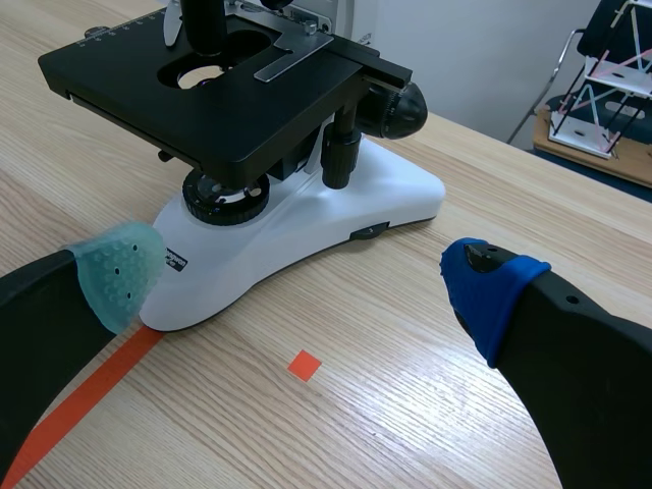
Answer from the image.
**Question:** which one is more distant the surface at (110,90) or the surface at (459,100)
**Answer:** surface at (459,100)

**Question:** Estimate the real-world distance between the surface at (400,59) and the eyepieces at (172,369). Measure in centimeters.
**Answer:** No eyepieces in this image.

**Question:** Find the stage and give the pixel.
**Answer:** (218,86)

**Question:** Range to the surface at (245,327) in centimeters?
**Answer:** 32.1

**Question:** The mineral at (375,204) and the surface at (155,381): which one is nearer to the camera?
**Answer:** No mineral in view.

